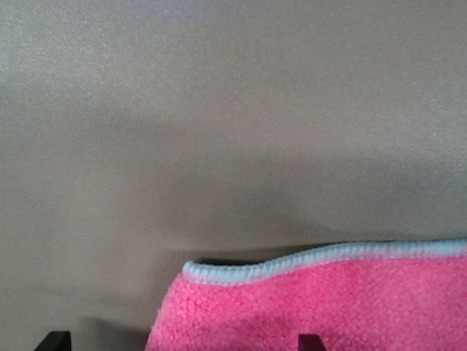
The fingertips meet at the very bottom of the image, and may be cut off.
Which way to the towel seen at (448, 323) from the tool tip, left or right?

Right.

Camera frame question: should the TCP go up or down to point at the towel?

Up.

